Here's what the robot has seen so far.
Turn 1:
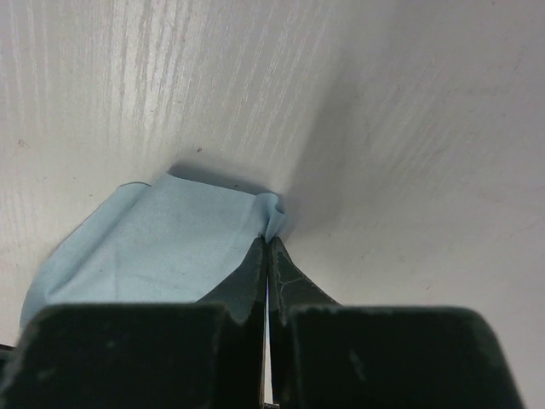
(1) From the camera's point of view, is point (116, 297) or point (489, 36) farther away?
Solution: point (116, 297)
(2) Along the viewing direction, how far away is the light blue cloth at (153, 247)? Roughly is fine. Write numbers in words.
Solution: fifteen centimetres
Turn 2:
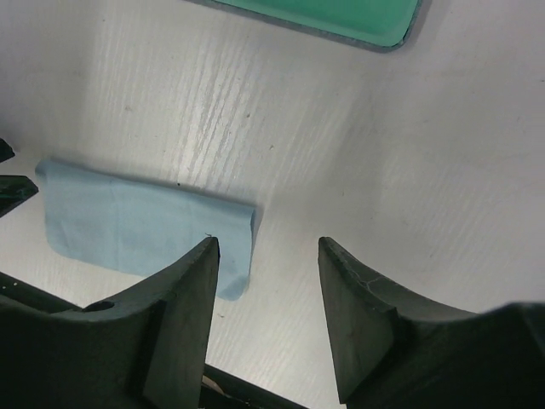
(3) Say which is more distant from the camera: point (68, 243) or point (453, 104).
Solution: point (68, 243)
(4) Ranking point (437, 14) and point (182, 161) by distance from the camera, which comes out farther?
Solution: point (182, 161)
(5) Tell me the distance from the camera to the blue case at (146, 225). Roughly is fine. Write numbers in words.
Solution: twenty-one centimetres
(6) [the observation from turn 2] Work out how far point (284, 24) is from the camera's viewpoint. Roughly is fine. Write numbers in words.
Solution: sixteen centimetres
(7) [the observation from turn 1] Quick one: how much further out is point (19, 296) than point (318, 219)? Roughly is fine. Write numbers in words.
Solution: four centimetres
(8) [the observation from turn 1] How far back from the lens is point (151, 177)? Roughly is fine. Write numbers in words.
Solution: fourteen centimetres
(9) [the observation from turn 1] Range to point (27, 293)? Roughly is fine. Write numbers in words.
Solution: seventeen centimetres
